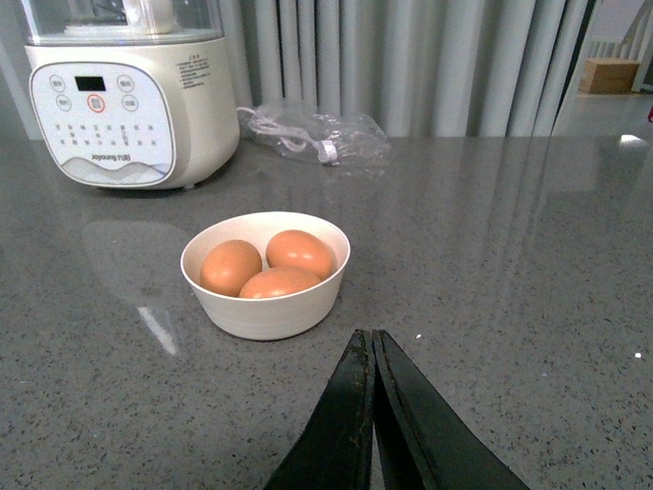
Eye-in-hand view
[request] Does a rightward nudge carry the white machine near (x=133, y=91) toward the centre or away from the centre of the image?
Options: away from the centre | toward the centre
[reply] toward the centre
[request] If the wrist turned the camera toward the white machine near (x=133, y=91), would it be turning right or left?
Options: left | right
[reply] left
